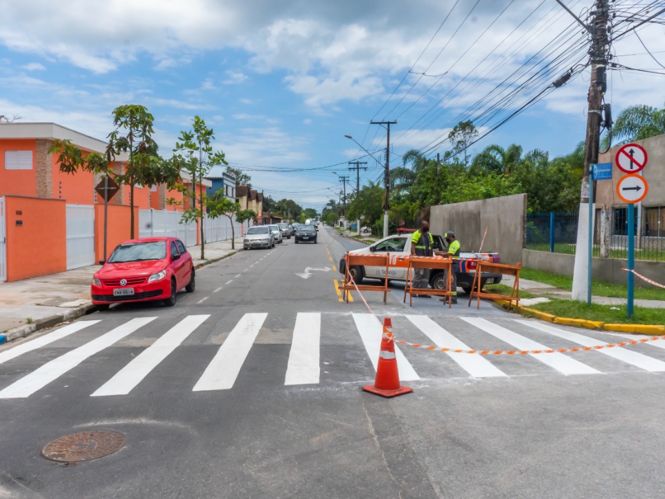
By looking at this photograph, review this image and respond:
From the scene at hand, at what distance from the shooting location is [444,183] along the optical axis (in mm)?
42286

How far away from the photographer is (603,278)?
16.8 metres

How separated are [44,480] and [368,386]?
11.0 feet

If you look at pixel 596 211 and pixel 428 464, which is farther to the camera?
pixel 596 211

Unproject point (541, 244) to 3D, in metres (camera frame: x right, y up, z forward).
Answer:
(7.16, 0.18, 20.73)

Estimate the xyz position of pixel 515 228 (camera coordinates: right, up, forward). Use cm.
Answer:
(688, 80, 2264)

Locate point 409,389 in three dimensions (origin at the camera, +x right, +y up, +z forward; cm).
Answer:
(81, -149, 632)

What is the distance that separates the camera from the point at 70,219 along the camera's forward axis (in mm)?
20553

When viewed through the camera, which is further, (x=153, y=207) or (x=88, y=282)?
(x=153, y=207)

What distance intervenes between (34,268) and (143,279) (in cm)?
727

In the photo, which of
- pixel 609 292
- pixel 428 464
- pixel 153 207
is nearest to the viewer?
pixel 428 464

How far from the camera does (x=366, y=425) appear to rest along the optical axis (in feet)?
17.3

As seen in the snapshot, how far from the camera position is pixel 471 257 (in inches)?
601

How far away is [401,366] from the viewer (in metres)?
7.54

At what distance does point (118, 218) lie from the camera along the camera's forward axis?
84.9 ft

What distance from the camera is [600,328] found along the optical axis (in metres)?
11.0

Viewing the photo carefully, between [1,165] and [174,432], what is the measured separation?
2612 centimetres

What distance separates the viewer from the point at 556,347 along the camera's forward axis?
29.6 ft

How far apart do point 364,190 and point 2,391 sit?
61.0m

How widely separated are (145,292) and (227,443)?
825 centimetres

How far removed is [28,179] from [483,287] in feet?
69.9

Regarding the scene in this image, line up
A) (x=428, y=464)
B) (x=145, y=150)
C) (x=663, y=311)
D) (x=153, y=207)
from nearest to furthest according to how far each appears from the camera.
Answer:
(x=428, y=464)
(x=663, y=311)
(x=145, y=150)
(x=153, y=207)
